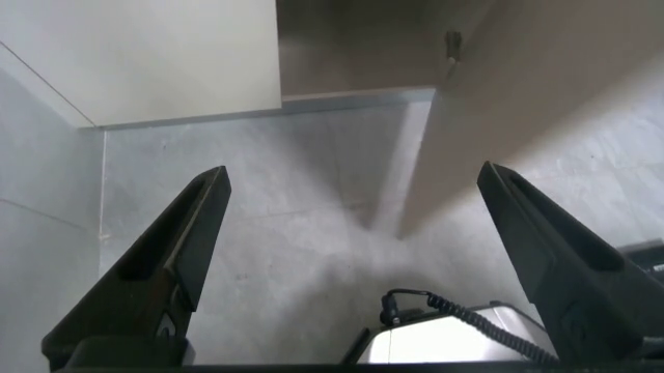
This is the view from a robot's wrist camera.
<question>For this photo, is the surface at (185, 258) or the surface at (397, 264) closer to the camera?</question>
<answer>surface at (185, 258)</answer>
<question>Say whether the surface at (268, 93) sits closer to the lens than the surface at (412, 251) does.</question>
<answer>yep</answer>
<question>what is distance between the floor at (310, 238) and the surface at (130, 326)
(in inches) Digits only.</question>
<answer>27.8</answer>
<question>the surface at (130, 326) or the surface at (245, 327) nearer to camera</question>
<answer>surface at (130, 326)</answer>
<question>What is the depth value of the floor at (310, 238)? (in inches) Digits only.</question>
<answer>30.5</answer>
